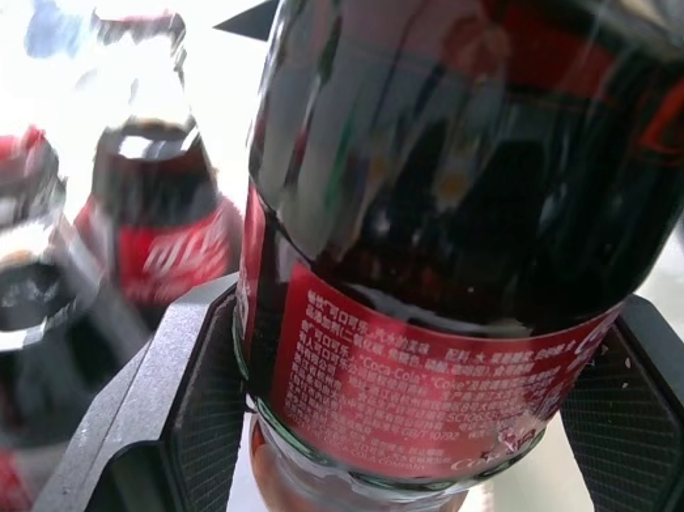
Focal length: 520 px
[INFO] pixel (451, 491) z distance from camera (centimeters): 7.5
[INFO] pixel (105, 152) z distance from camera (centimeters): 16.3
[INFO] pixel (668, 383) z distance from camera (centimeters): 6.3
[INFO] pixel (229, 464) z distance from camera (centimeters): 7.9
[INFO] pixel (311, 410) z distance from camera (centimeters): 6.6
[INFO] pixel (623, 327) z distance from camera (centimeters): 7.3
